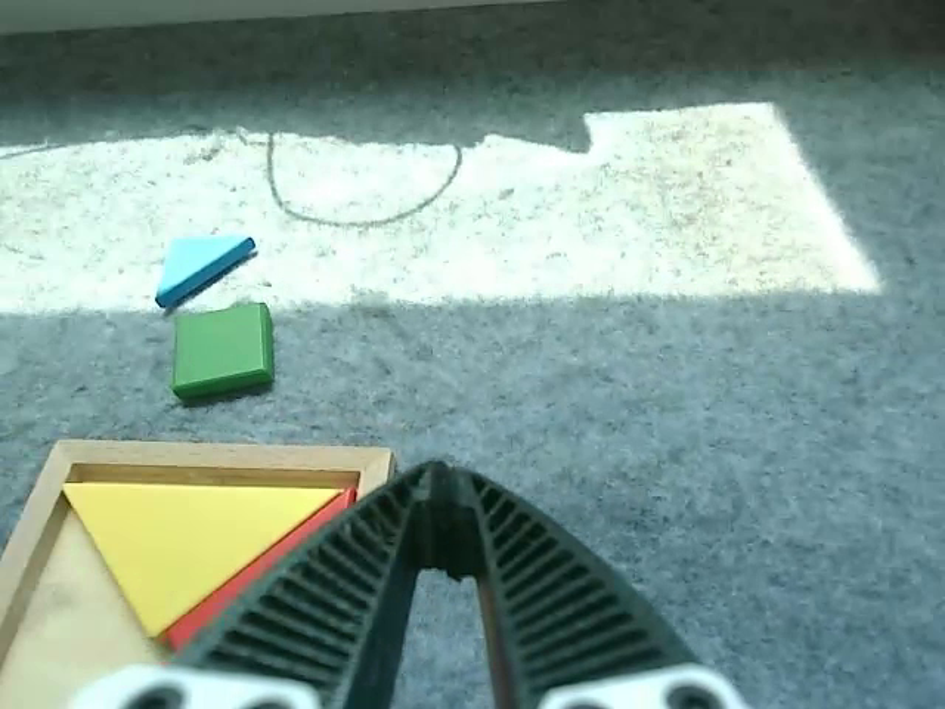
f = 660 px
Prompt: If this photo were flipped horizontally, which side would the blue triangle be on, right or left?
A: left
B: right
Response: B: right

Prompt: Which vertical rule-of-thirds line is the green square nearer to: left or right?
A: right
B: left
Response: B: left

